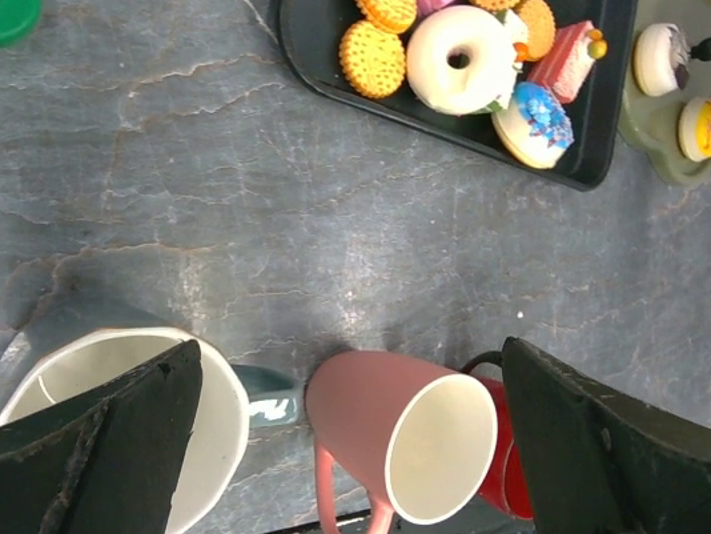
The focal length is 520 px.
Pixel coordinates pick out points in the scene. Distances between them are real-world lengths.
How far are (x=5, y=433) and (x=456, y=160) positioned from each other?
36.2cm

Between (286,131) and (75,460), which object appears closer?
(75,460)

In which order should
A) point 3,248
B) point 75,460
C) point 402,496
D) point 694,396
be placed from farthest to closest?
point 694,396 > point 402,496 > point 3,248 > point 75,460

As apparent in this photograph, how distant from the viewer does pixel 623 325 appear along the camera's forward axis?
0.568 meters

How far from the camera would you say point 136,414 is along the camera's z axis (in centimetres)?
10.5

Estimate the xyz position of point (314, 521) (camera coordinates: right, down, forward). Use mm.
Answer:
(-29, 179, 362)

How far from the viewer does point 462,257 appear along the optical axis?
0.415m

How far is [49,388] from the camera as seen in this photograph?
25.2 centimetres

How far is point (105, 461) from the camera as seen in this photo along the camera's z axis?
0.302 feet

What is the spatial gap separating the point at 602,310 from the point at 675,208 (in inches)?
7.08

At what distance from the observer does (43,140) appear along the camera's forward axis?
247 millimetres

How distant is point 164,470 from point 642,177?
582 millimetres

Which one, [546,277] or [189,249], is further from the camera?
[546,277]

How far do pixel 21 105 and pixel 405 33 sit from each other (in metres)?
0.234

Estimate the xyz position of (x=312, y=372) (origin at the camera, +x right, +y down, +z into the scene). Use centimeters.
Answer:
(-2.9, 7.0, 34.5)

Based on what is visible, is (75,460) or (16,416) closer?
(75,460)

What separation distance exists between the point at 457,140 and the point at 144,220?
214 mm

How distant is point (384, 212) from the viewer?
14.42 inches

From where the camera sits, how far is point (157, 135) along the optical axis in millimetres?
277

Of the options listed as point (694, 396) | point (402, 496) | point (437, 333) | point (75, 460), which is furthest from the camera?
point (694, 396)

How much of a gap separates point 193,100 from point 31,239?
109 millimetres

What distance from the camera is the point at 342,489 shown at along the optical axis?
1.212 feet

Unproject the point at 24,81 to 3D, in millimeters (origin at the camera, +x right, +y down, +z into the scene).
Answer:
(-153, -85, 241)
